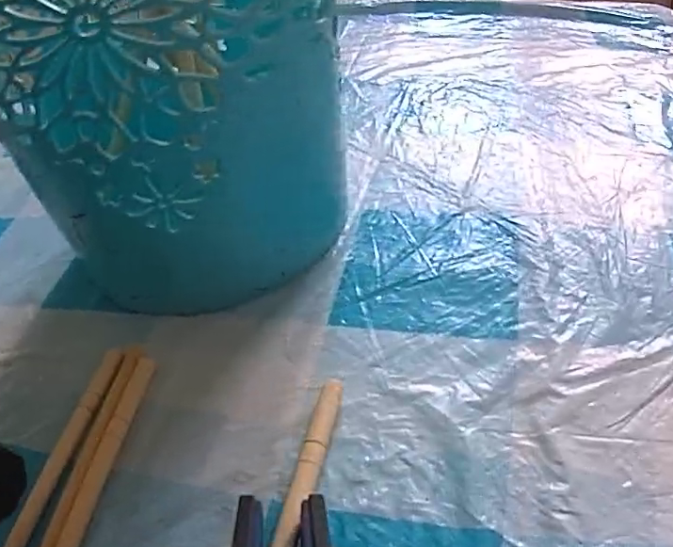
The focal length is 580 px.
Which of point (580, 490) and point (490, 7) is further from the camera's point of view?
point (490, 7)

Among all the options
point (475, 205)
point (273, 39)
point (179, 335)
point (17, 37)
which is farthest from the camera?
point (475, 205)

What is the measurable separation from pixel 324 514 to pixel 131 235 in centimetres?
9.3

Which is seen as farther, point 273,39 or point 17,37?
point 273,39

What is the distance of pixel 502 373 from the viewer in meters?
0.147

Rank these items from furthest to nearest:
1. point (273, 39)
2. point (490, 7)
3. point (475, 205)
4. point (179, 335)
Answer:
point (490, 7) → point (475, 205) → point (179, 335) → point (273, 39)

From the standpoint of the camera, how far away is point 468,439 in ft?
0.438

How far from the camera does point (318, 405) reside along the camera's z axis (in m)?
0.147

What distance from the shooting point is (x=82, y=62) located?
0.115 meters

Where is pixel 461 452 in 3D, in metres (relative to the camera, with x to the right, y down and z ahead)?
(0.030, 0.042, 0.131)

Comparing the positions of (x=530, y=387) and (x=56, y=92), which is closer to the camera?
(x=56, y=92)

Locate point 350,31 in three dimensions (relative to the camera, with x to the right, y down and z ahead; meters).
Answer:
(0.011, -0.149, 0.335)

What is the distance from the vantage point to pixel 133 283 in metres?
0.171

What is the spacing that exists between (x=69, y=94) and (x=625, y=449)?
15.6 centimetres

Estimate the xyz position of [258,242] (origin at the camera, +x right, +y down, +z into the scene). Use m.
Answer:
(-0.022, -0.009, 0.167)

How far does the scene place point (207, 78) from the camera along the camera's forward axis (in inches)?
5.05

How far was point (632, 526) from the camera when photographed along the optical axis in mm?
109

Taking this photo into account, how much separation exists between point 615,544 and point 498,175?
0.463 feet

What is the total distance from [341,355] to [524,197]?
0.093 m

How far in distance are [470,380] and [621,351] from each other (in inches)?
1.78

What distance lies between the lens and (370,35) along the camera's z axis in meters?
0.326

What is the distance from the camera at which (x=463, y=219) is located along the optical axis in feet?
0.640

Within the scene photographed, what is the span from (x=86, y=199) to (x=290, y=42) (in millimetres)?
67
